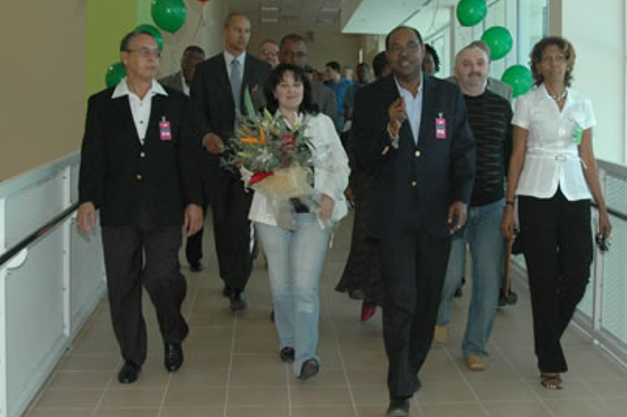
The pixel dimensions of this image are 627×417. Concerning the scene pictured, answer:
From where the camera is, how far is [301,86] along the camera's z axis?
13.6 feet

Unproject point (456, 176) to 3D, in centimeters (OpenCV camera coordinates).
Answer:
(64, -14, 358)

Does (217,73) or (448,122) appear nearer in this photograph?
(448,122)

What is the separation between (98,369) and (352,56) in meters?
24.2

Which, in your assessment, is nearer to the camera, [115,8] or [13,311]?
[13,311]

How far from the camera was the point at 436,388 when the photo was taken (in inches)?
160

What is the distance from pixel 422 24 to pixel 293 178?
12.8 metres

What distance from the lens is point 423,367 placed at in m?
4.38

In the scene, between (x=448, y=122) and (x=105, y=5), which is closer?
(x=448, y=122)

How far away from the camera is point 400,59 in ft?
11.4

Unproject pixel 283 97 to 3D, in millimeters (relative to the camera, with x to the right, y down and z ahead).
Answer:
(-149, -566, 4113)

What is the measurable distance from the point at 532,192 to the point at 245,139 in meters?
1.42

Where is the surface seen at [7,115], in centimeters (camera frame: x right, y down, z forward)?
(-628, -192, 1715)

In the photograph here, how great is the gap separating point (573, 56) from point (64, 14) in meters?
14.7

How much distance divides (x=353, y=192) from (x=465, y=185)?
66.0 inches

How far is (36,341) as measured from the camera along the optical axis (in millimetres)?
4001

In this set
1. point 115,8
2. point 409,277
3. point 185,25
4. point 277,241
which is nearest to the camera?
point 409,277

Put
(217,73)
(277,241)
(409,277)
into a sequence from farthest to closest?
(217,73) > (277,241) > (409,277)

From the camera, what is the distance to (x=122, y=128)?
159 inches

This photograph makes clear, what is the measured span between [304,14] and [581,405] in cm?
2037

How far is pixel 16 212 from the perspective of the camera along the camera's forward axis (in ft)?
11.6

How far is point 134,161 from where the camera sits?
405 cm

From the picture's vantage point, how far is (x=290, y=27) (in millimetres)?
26721
